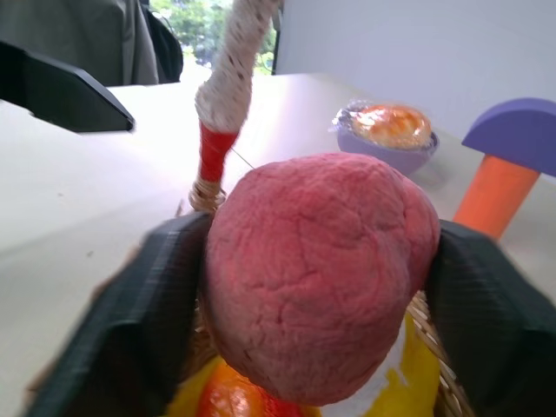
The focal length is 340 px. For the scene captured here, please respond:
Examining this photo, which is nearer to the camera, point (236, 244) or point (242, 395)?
point (236, 244)

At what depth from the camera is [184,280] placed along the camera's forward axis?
73 millimetres

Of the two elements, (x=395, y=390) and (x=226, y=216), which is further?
(x=395, y=390)

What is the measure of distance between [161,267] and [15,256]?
0.270m

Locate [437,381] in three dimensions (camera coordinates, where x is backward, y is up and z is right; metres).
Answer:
(-0.178, -0.091, 0.086)

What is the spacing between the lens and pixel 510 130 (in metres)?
0.302

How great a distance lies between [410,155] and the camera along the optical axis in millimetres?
423

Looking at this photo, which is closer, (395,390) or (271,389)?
(271,389)

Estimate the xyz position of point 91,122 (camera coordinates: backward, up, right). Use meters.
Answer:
(-0.155, 0.039, -0.083)

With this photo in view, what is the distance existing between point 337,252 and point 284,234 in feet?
0.036

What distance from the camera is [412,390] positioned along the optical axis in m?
0.167

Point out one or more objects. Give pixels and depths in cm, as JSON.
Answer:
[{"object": "peach", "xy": [316, 274], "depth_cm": 6.5}, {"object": "wicker basket", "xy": [201, 198], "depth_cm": 16.4}, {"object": "mushroom toy", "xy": [509, 165], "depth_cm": 31.2}]

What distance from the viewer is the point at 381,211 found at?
0.242 ft

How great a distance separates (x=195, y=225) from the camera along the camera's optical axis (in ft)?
0.279

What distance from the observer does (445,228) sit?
8.4 cm

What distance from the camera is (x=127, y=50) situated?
2.894 feet

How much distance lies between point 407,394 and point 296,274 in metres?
0.140

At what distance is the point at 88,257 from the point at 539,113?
391 millimetres
